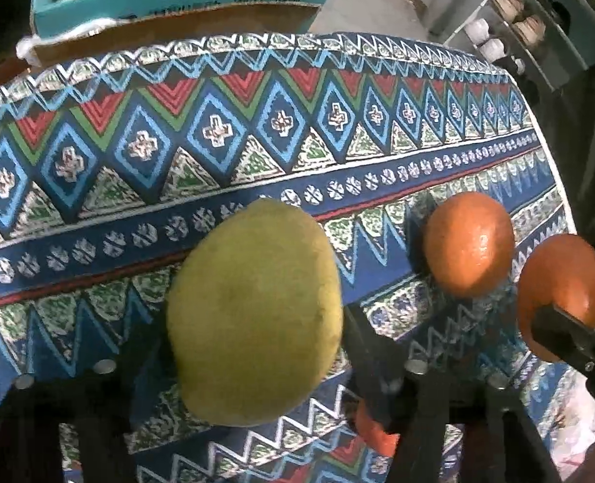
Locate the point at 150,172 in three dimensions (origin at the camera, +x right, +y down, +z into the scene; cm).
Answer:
(-6.7, -3.2, 12.2)

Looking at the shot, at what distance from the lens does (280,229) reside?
0.09 m

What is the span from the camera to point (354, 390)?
5.76 inches

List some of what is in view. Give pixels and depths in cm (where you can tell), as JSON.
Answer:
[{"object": "yellow-green mango", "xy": [255, 313], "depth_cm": 7.9}, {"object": "shoe rack", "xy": [554, 14]}]

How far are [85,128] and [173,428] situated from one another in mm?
145

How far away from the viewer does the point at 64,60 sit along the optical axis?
0.605 feet

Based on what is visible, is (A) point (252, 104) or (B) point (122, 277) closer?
(B) point (122, 277)

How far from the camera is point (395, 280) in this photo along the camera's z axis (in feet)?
0.56

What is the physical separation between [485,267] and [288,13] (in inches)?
13.82

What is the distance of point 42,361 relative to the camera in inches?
3.26

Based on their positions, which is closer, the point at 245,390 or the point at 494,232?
the point at 245,390

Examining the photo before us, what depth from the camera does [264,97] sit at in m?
0.14

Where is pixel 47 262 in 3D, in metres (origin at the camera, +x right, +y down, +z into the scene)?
(-0.106, 0.010, 0.094)

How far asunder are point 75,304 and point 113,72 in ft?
0.37

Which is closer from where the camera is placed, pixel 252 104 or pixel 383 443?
pixel 383 443

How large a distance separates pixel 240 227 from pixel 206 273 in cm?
1.7

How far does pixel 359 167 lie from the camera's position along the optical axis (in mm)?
173

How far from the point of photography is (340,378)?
14.5 cm
